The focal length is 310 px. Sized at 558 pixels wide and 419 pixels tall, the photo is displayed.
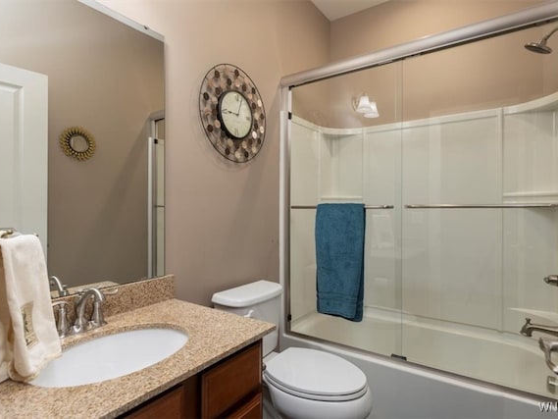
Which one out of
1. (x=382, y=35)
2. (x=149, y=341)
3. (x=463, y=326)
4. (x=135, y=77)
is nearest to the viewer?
(x=149, y=341)

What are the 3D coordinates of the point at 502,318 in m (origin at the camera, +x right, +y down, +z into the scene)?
(1.41, 0.68, 1.94)

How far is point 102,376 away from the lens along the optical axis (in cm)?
91

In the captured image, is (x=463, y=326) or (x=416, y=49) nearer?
(x=416, y=49)

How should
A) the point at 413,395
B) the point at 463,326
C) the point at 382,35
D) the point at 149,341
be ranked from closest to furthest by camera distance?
the point at 149,341 → the point at 413,395 → the point at 463,326 → the point at 382,35

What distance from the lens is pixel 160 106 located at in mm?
1353

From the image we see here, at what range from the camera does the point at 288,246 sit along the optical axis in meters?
2.14

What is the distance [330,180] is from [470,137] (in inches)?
37.9

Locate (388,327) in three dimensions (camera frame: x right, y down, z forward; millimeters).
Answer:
(744, 797, 2101)

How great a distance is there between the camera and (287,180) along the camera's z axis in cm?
213

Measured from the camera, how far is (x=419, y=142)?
216cm

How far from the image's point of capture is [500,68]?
75.0 inches

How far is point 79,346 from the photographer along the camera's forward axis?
0.94 metres

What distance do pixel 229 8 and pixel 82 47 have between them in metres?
0.86

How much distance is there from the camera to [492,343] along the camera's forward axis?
6.34 ft

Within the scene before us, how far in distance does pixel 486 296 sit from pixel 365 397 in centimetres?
126

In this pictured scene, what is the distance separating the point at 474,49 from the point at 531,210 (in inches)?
40.4

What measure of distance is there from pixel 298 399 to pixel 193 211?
36.8 inches

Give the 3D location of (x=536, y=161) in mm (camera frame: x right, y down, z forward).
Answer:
(1494, -279, 1785)

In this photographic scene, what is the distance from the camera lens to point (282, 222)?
6.98ft

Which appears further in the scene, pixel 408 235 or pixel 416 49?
pixel 408 235

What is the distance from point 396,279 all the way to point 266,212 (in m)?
1.06
